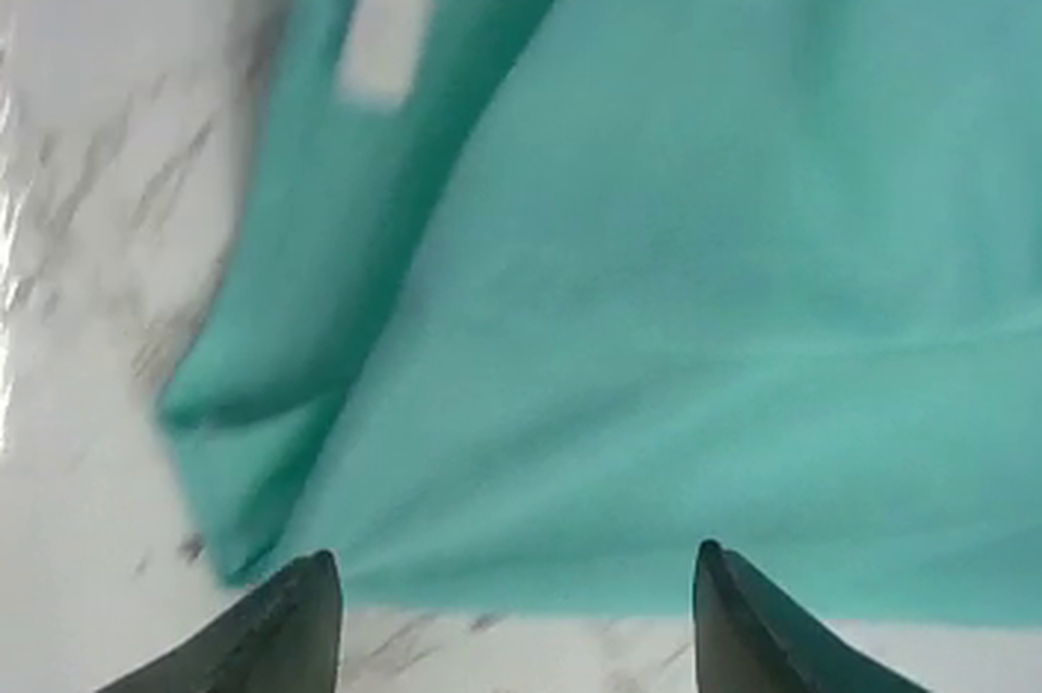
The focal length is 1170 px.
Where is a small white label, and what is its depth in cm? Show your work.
Pixel: (383, 42)
Endpoints: (354, 18), (425, 38)
Span in the image = √((425 - 354)² + (38 - 18)²) = 74 px
Real span ≈ 1.4 cm
Distance from the camera = focal length × real span / span in the image = 1170 × 1.4 / 74 = 22.1 cm
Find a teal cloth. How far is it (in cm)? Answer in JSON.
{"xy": [904, 191], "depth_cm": 25.8}
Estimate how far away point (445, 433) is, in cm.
25.5
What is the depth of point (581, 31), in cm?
22.6
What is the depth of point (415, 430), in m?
0.253
